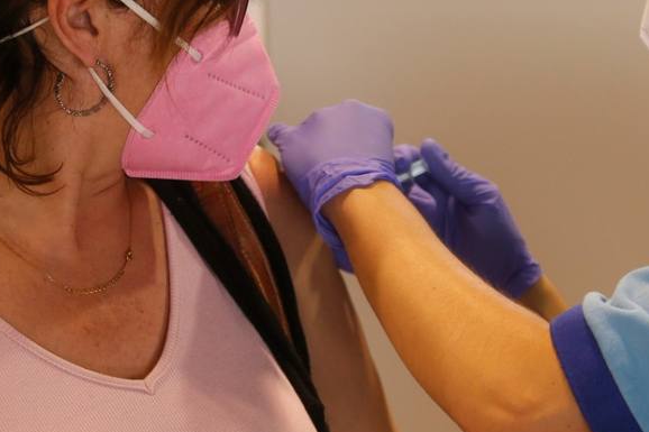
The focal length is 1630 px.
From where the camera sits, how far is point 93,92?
1.48 meters

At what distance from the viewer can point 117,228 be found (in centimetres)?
157

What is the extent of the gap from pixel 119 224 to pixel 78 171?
0.09 meters

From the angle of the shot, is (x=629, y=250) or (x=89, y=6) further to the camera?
(x=629, y=250)

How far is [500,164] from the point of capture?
208 cm

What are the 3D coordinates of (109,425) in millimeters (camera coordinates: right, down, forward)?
(-187, 182, 1419)

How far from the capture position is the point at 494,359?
1.37m

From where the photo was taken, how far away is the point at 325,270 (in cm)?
168

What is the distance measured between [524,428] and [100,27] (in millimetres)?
507

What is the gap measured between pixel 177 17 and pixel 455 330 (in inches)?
14.4

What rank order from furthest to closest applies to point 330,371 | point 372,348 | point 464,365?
1. point 372,348
2. point 330,371
3. point 464,365

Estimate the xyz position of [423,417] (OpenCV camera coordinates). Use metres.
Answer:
(0.13, 0.26, 2.09)

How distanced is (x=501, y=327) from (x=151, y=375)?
1.04ft

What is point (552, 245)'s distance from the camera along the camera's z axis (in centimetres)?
211

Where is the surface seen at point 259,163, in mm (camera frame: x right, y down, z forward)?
(-68, -56, 1723)

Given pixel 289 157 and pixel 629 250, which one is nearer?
pixel 289 157

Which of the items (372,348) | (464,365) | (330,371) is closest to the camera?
(464,365)

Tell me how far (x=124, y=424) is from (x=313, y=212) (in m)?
0.30

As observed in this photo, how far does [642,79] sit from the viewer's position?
211 cm

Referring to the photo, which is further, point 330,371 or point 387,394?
point 387,394

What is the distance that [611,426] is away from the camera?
1.31 m

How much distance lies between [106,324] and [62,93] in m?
0.21

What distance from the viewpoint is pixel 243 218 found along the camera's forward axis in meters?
1.62
